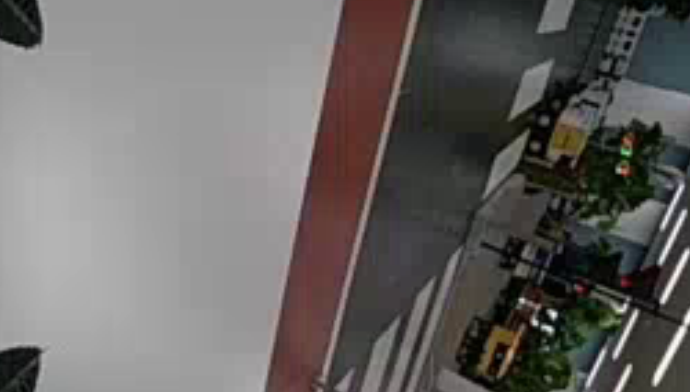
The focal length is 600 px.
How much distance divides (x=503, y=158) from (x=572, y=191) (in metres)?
1.970

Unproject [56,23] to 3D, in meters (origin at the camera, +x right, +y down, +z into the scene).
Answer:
(-0.141, -0.085, 0.277)

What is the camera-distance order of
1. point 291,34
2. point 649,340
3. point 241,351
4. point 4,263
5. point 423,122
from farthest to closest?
point 649,340 > point 423,122 > point 241,351 > point 291,34 > point 4,263

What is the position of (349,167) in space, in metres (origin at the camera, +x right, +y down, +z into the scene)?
(0.011, -0.147, 3.054)

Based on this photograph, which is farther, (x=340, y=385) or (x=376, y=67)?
(x=340, y=385)

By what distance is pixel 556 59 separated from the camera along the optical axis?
816.8 centimetres

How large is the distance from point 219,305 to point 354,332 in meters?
3.769

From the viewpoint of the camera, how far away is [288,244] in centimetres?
58.2

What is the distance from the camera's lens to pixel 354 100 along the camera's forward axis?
280.8cm

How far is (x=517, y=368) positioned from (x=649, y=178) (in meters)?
3.417

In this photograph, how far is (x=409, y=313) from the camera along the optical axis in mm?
5573

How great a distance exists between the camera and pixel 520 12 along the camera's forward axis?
211.30 inches

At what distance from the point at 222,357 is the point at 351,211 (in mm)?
2762

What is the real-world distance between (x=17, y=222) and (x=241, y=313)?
28.0cm

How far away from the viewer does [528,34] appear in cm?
602.3

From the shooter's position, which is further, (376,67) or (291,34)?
(376,67)

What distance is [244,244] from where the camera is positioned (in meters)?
0.508

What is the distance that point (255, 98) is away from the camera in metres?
0.448

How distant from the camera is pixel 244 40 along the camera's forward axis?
0.412 metres

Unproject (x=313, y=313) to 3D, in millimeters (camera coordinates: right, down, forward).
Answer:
(-188, 661, 3374)

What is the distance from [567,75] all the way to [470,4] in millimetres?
6214

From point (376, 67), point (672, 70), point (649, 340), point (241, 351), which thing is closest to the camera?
point (241, 351)

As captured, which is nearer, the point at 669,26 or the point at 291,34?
the point at 291,34
